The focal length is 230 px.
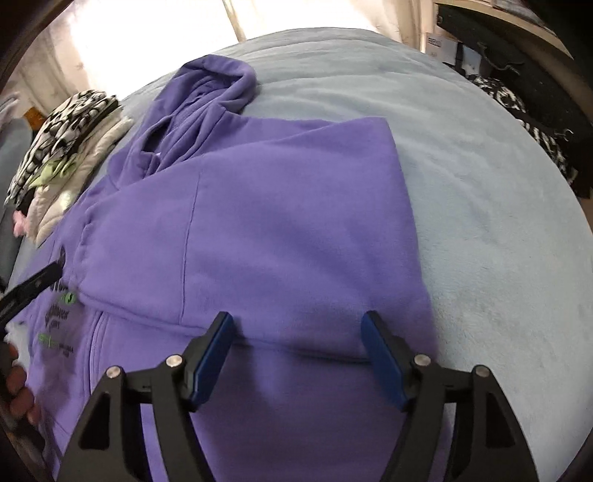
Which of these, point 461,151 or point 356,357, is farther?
point 461,151

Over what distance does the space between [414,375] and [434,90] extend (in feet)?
1.252

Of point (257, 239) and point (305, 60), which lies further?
point (305, 60)

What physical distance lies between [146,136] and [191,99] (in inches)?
5.27

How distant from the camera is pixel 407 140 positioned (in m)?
0.182

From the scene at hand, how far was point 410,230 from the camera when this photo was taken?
119 millimetres

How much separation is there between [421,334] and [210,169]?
0.204 m

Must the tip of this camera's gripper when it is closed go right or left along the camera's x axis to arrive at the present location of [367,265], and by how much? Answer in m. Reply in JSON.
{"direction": "right", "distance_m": 0.037}

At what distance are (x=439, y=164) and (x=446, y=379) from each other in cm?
17.9

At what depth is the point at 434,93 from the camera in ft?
0.746

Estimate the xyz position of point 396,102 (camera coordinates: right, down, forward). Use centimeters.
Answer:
(12.6, -19.6, 22.0)

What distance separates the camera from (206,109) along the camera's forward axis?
0.223 metres

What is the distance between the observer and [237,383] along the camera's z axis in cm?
10.6

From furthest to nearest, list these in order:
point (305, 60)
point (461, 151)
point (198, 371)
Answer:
1. point (305, 60)
2. point (461, 151)
3. point (198, 371)

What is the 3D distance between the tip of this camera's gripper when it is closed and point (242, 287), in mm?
38

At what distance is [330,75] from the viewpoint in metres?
0.285

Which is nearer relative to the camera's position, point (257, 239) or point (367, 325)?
point (367, 325)

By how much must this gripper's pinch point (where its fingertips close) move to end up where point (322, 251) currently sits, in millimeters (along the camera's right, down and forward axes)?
(14, -39, 1)

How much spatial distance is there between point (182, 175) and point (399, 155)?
0.203 meters

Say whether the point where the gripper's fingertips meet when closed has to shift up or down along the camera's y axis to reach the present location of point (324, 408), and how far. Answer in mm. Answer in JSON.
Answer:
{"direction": "down", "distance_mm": 38}

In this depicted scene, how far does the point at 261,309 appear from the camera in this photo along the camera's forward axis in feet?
0.399

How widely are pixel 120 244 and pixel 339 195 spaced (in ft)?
0.659

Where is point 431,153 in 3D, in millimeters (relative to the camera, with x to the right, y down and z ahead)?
(126, -96, 170)

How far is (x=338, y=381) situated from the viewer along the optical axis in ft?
0.326

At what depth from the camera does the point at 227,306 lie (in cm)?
12.6

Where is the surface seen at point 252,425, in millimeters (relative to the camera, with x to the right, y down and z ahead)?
(-23, 88, 92)

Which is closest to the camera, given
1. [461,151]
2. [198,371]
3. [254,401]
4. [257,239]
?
[198,371]
